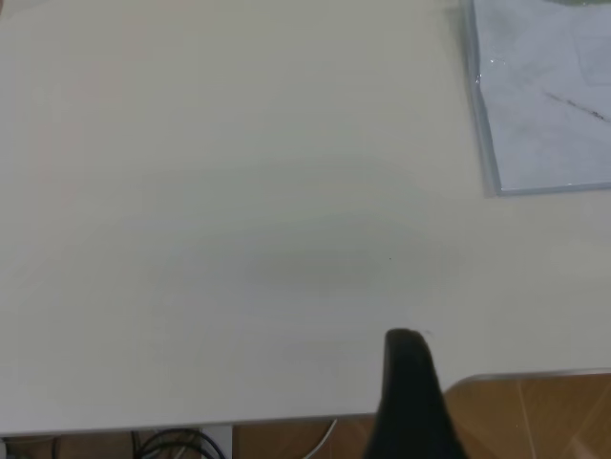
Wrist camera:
| distance from camera to the bag (cm) | 56 |
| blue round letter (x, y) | Not in frame. |
| wooden floor pixel | <544, 416> |
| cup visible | False. |
| range the spot at <145, 228> to the spot at <297, 96> (cm) | 19 |
